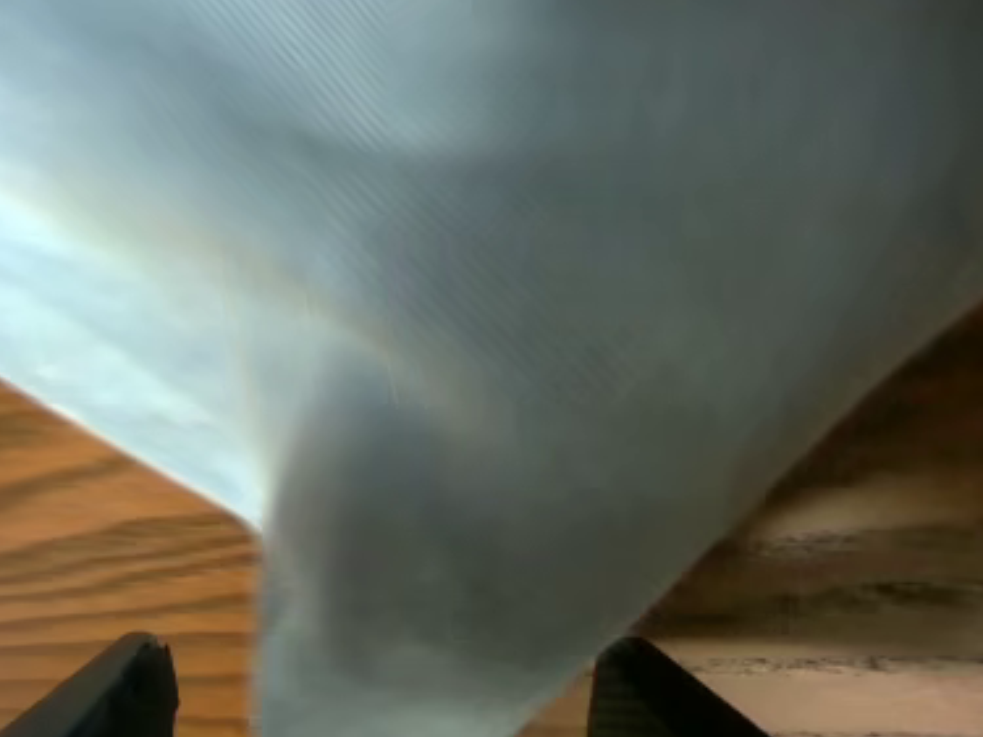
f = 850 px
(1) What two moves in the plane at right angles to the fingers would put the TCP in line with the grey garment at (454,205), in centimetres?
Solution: It needs 1 cm to the right and 5 cm up.
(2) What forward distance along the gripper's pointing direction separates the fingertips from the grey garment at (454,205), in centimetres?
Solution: Still 2 cm.
